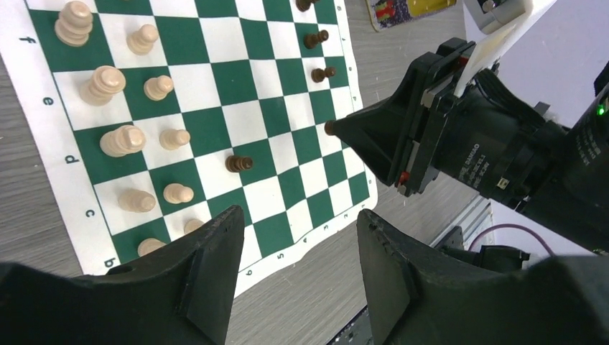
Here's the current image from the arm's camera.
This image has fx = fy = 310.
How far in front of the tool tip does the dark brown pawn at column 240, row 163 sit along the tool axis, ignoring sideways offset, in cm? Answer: Around 9.3 centimetres
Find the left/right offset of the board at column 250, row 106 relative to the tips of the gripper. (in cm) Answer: Left by 4.8 centimetres
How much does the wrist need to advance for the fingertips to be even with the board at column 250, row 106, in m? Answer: Around 0.153 metres
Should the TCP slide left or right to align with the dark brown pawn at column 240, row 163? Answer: Left
